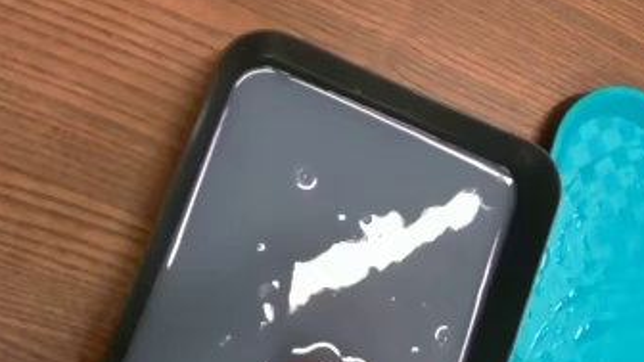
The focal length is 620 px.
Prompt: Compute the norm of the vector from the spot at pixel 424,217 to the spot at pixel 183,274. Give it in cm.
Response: 12.9cm

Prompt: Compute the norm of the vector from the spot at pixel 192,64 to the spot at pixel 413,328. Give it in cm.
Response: 18.1cm

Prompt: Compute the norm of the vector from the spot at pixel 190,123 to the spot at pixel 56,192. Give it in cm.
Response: 7.1cm

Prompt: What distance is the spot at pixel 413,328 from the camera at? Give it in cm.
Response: 33.2cm

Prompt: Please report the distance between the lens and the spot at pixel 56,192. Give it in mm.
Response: 316mm

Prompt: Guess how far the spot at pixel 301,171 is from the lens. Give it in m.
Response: 0.331m

